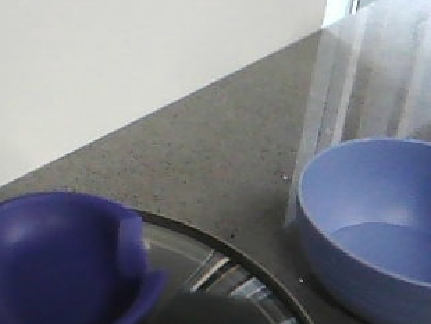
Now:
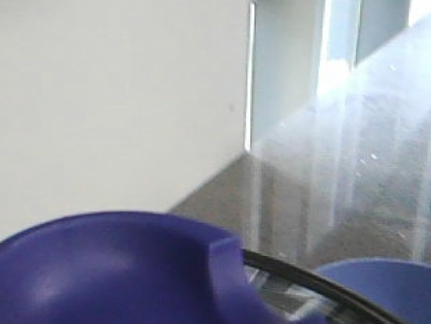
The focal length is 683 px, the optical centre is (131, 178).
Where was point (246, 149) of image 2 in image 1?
[326, 24]
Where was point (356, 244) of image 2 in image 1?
[412, 131]
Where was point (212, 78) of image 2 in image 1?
out of view
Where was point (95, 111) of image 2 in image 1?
out of view
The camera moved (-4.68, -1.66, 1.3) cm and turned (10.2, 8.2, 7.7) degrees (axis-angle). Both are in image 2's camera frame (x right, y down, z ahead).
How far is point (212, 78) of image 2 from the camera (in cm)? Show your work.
Same point in image 1: out of view, so can't triangulate
Depth by eye ≈ 71.2 cm
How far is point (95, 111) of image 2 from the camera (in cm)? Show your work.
Same point in image 1: out of view, so can't triangulate
Depth by eye ≈ 55.4 cm
